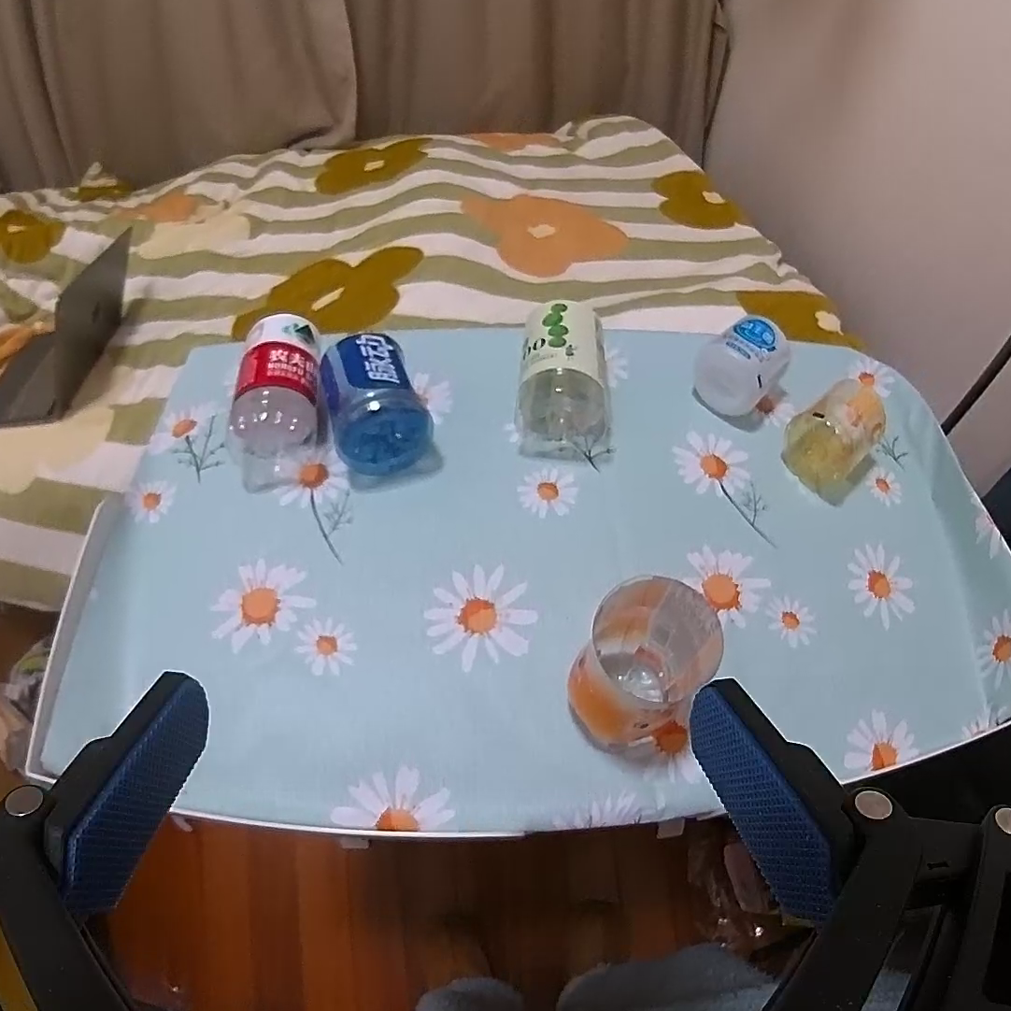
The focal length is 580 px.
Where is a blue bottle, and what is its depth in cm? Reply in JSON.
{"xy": [380, 421], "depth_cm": 35.4}
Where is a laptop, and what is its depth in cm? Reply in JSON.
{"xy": [37, 388], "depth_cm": 74.8}
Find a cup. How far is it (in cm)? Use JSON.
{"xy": [655, 645], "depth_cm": 29.4}
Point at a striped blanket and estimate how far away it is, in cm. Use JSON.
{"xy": [406, 232], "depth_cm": 87.4}
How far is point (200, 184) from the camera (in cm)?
109.7
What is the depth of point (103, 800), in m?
0.066
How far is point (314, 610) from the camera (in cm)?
33.5
